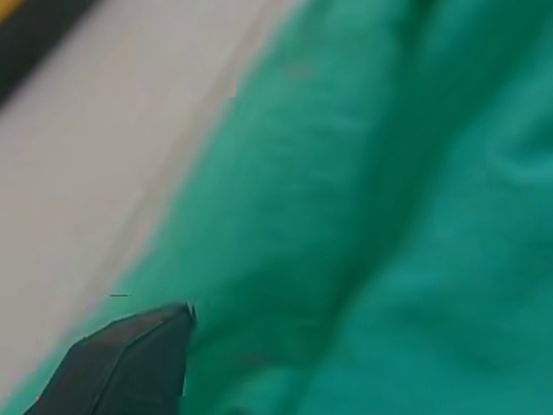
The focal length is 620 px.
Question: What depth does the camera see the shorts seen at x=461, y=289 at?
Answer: Roughly 15.2 centimetres from the viewpoint.

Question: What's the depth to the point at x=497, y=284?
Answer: Close to 15.1 centimetres.

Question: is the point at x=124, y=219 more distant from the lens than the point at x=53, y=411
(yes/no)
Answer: yes

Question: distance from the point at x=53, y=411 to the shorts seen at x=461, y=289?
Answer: About 11.1 centimetres, straight-line.

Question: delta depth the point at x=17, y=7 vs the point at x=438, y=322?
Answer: Approximately 34.4 centimetres.

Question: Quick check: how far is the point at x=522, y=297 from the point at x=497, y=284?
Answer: Straight line: 0.7 centimetres.

